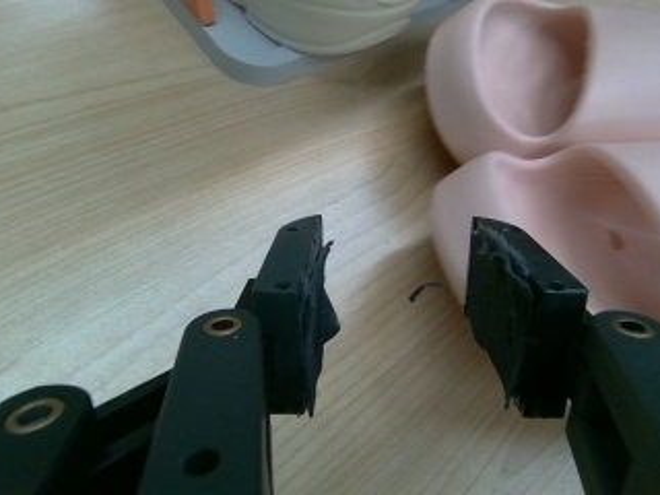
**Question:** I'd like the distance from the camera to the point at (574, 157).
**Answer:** 15.9 centimeters

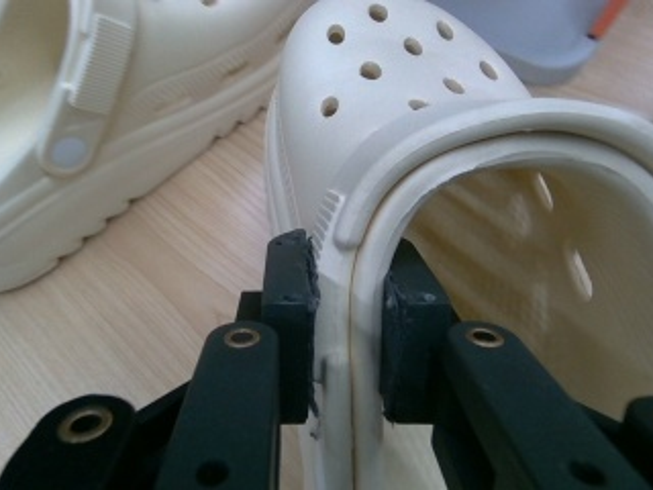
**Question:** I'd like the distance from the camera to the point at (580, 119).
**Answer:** 8.2 centimeters

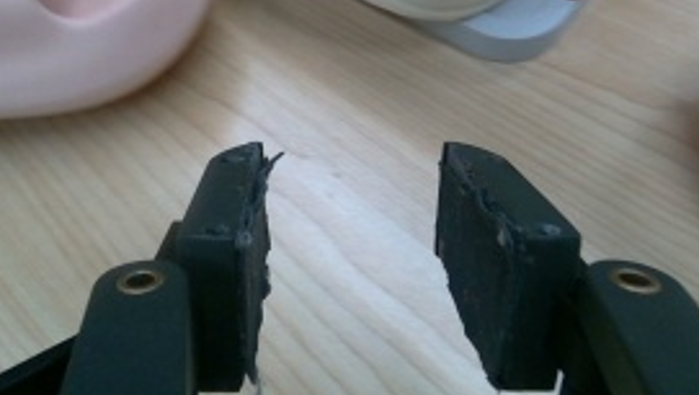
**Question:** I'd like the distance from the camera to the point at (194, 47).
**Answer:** 22.3 centimeters

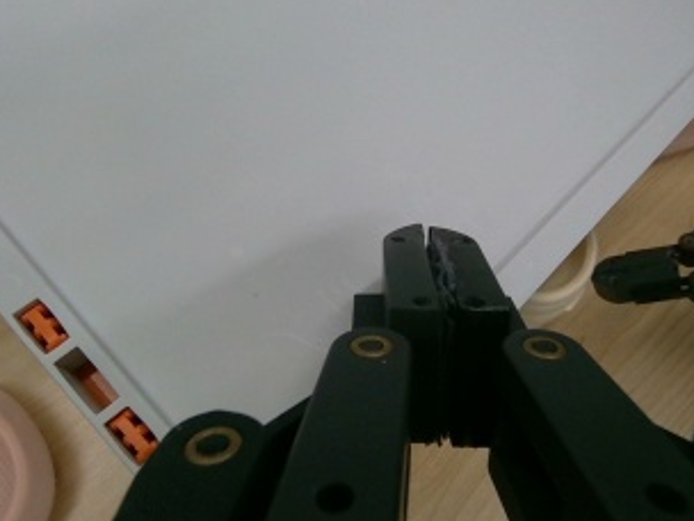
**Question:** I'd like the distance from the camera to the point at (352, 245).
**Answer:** 11.2 centimeters

